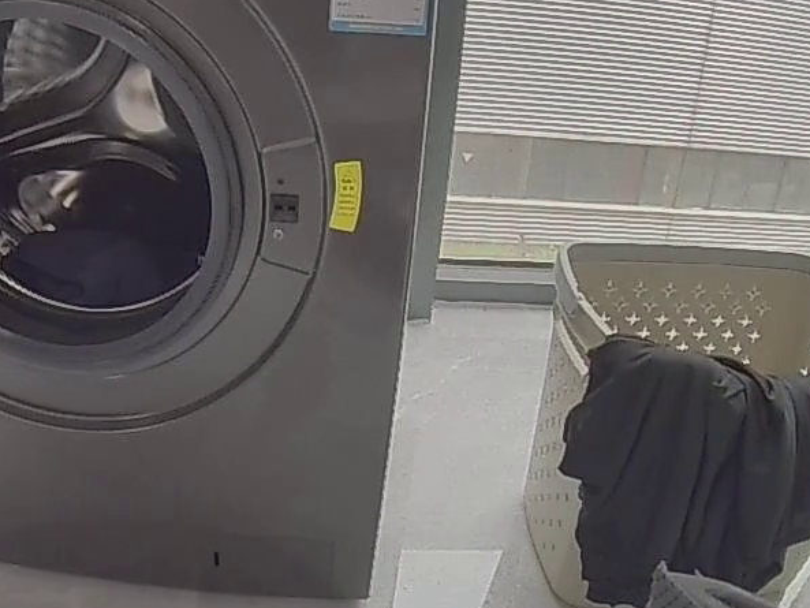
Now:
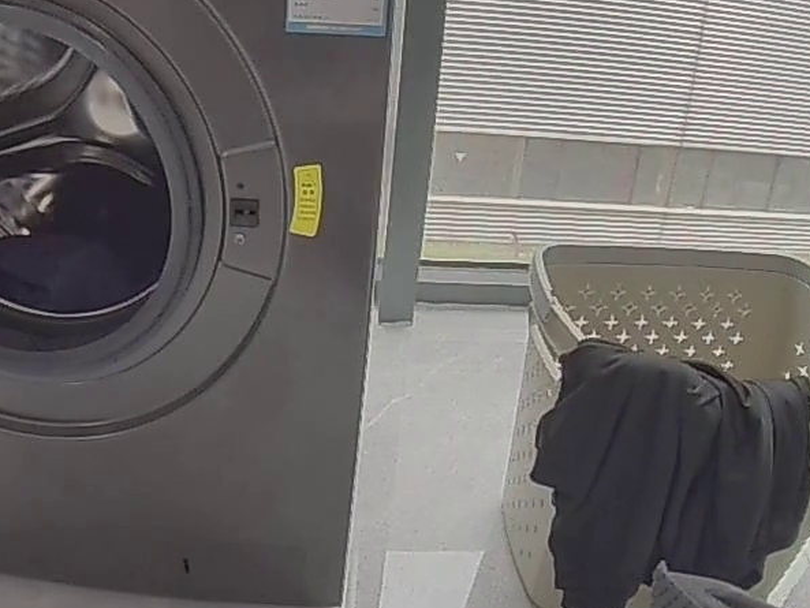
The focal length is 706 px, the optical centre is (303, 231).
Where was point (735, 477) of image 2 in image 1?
[759, 470]
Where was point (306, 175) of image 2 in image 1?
[346, 172]
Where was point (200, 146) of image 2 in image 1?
[241, 143]
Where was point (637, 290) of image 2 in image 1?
[658, 287]
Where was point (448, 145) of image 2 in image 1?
[460, 145]
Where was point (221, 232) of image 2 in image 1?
[261, 228]
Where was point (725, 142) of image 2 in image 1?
[740, 142]
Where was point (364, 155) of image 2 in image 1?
[401, 152]
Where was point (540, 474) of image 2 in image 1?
[568, 467]
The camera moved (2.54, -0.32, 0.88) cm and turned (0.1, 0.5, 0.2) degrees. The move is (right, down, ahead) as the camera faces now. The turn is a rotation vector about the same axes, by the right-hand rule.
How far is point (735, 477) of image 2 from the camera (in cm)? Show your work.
Same point in image 1: (759, 470)
Lens distortion: too large to triangulate
Depth by eye ≈ 52.7 cm
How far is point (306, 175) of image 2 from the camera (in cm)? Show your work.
Same point in image 1: (346, 172)
Lens distortion: small
Corrected for the turn = (346, 172) rotated by (-0.1, -0.5, -0.2) degrees = (340, 173)
Shift in x = 340 - 306 = 34 px
Pixels from centre = 340 - 303 = 37 px
Depth = (focal length · move right - pixels from centre · move ahead) / shift = (706 · 2.54 - 37 · 0.88) / 34 = (1793.24 - 32.56) / 34 = 1760.68 / 34 = 51.8 cm
